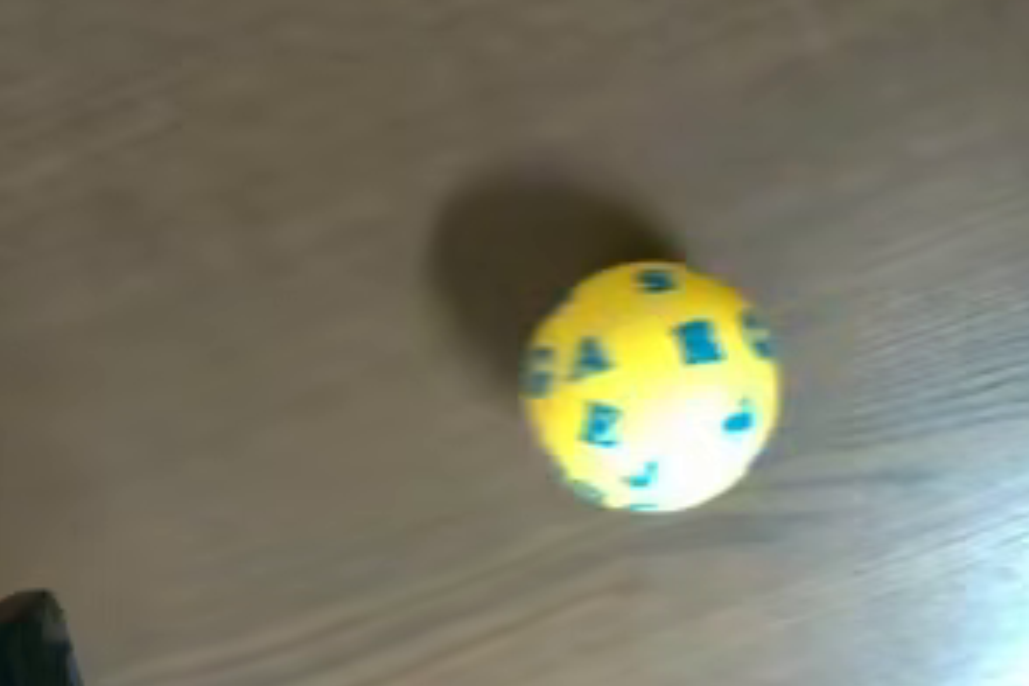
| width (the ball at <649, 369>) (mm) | 65 |
